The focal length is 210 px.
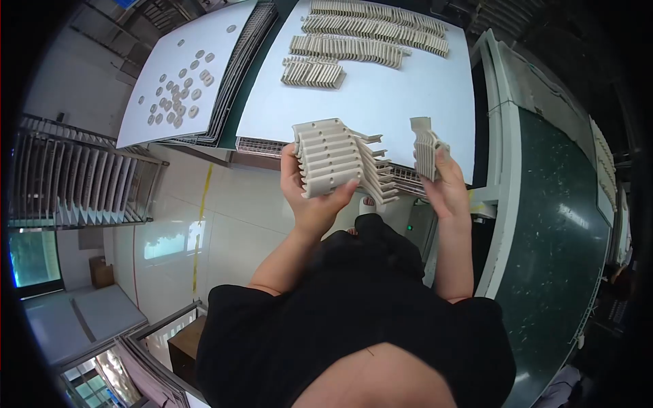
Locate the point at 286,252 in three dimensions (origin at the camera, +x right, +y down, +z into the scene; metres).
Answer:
(-0.060, 0.064, 0.289)

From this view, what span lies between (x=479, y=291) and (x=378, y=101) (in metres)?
0.599

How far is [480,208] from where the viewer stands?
1.947 feet

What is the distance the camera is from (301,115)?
17.76 inches

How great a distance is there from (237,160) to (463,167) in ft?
4.974

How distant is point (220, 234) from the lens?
1.558m

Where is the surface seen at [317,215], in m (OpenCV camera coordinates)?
(-0.012, 0.009, 0.225)

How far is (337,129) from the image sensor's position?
7.87 inches

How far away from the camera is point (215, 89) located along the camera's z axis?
0.445 metres

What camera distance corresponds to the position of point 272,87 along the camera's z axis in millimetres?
458

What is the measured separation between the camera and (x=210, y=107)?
44.6 cm

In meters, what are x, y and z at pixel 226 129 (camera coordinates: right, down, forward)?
(-0.315, -0.243, 0.558)

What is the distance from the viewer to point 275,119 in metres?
0.457

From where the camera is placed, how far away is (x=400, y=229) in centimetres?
132.0
